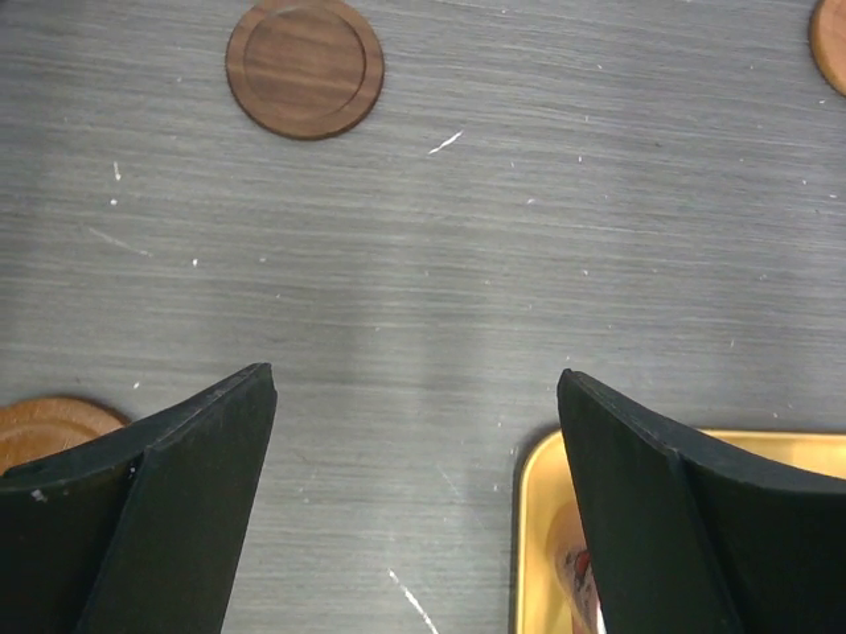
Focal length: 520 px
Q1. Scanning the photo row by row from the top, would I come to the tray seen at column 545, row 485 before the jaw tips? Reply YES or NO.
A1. NO.

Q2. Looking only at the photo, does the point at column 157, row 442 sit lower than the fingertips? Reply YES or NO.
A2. YES.

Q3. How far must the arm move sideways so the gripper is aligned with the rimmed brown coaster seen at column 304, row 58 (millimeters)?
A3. Left by 68 mm.

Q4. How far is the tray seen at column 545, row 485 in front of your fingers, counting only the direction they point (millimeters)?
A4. Approx. 31 mm.

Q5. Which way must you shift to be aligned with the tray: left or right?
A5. Right.

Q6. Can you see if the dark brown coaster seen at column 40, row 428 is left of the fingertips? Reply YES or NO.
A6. YES.

